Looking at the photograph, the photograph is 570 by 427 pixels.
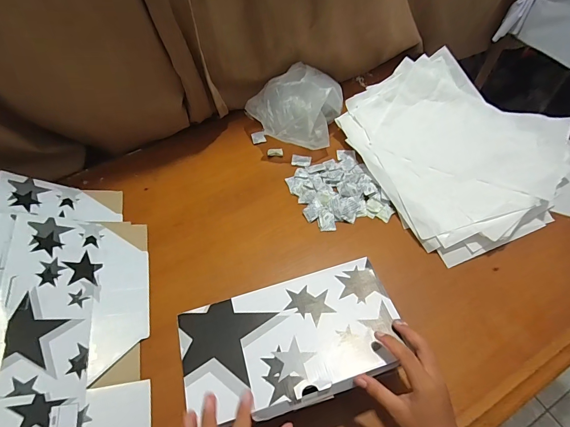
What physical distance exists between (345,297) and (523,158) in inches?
19.20

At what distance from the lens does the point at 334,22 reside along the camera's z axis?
67.6 cm

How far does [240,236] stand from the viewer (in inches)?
25.55

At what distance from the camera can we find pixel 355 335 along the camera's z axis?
0.432 m

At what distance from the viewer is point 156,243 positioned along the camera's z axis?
637 mm

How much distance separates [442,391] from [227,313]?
0.272m

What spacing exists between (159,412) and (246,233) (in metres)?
0.312

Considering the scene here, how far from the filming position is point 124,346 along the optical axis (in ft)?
1.748

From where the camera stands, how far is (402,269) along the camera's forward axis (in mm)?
602

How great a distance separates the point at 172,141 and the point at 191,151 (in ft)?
0.196

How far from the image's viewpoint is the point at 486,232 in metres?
0.581

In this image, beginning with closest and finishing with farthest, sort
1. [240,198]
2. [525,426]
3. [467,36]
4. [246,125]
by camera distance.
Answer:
1. [240,198]
2. [246,125]
3. [467,36]
4. [525,426]

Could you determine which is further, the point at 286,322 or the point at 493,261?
the point at 493,261

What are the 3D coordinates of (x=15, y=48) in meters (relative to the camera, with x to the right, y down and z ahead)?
(-0.388, -0.238, 0.496)

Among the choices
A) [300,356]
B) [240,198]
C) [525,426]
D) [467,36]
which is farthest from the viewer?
[525,426]

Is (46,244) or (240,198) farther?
(240,198)

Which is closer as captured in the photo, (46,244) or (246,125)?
(46,244)

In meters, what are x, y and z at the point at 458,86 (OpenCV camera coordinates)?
(0.372, -0.273, 0.740)

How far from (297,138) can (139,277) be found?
0.399 meters

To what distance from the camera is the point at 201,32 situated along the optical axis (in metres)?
0.597

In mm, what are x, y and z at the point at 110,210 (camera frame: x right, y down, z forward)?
(-340, -6, 669)

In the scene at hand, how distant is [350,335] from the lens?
43.3 centimetres
